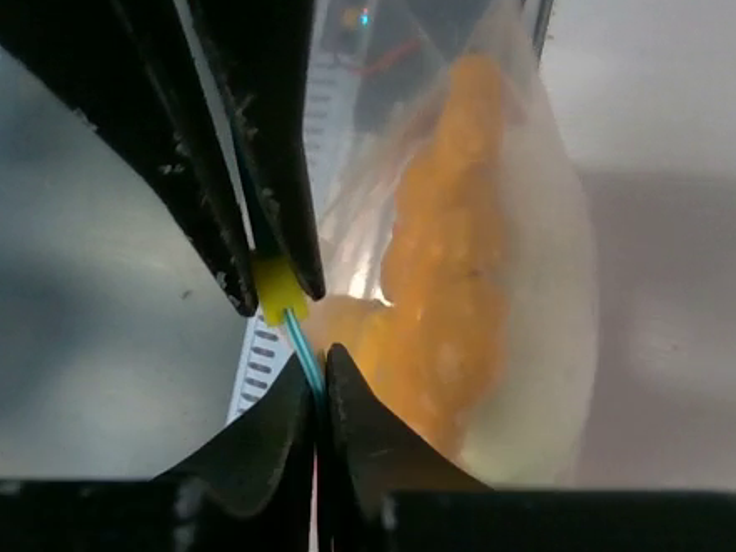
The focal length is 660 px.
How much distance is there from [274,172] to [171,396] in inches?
16.16

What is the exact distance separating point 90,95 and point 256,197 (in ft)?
0.109

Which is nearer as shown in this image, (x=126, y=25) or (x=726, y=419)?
(x=126, y=25)

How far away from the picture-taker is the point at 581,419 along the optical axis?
1.171 ft

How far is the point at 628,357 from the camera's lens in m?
0.354

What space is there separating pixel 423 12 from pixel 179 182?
33.8cm

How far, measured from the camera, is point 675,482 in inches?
13.27

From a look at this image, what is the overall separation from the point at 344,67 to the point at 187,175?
363 mm

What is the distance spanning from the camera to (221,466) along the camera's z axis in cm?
8.0

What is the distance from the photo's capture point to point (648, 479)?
342 mm

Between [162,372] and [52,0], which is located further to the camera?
[162,372]

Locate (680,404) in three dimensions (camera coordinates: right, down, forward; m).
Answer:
(0.160, 0.066, 0.341)

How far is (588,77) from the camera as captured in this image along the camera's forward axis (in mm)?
382

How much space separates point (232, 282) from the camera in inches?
4.48

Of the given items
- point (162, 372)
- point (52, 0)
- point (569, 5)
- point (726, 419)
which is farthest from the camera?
point (162, 372)

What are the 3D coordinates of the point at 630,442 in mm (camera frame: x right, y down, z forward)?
(138, 88, 348)

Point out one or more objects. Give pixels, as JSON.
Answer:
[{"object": "zipper", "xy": [301, 341]}]

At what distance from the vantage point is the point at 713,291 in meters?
0.342
